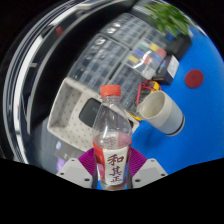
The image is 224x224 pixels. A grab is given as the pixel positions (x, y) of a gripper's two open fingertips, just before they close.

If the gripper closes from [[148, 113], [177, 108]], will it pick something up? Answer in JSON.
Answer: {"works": false, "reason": "finger_hits_object"}

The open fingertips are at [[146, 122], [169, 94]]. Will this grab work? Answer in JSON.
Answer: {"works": true}

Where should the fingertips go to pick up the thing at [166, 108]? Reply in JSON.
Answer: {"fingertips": [[146, 124], [169, 93]]}

